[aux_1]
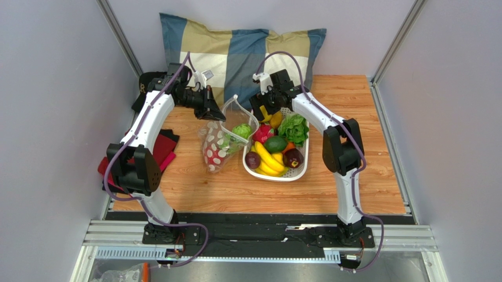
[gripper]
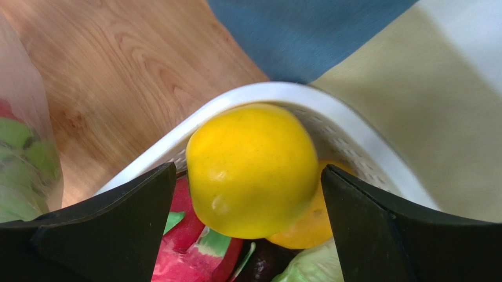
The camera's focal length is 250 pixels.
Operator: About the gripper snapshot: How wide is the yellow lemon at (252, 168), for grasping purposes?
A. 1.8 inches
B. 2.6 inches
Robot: B
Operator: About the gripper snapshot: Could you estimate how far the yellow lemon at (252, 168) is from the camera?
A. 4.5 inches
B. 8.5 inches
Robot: A
